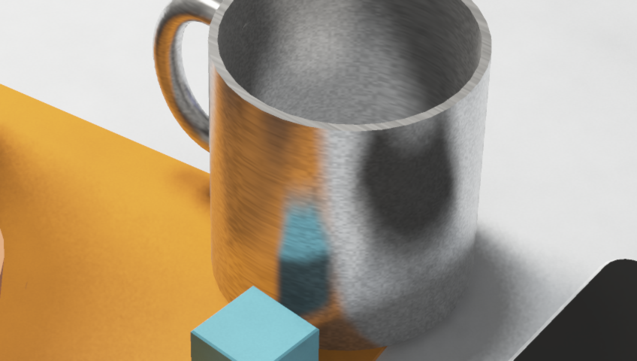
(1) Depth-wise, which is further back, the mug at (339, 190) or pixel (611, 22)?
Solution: pixel (611, 22)
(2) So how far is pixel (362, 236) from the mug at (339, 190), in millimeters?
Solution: 21 mm
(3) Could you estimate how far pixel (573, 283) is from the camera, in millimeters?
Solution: 806 mm
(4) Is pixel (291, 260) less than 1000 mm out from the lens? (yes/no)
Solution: yes
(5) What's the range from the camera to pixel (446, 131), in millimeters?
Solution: 729 mm
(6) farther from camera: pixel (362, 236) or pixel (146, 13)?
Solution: pixel (146, 13)
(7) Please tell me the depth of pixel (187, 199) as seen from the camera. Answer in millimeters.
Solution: 831 mm
